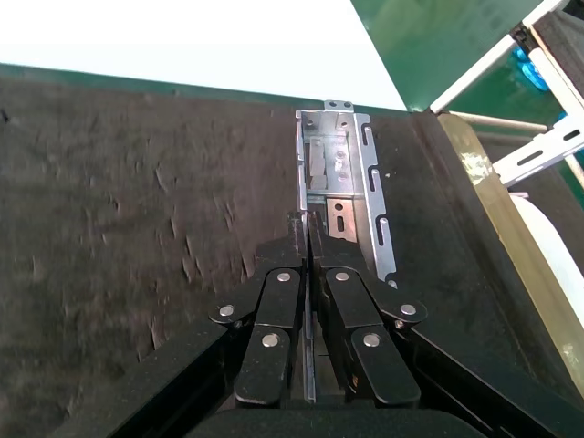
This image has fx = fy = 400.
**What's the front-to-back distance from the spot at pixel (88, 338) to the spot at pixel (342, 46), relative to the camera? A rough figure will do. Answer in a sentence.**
In this image, the spot at pixel (342, 46) is behind the spot at pixel (88, 338) by roughly 40 cm.

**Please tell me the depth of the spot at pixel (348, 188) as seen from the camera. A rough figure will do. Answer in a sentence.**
The z-distance from the camera to the spot at pixel (348, 188) is 20 cm.

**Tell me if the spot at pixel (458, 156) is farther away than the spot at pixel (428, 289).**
yes

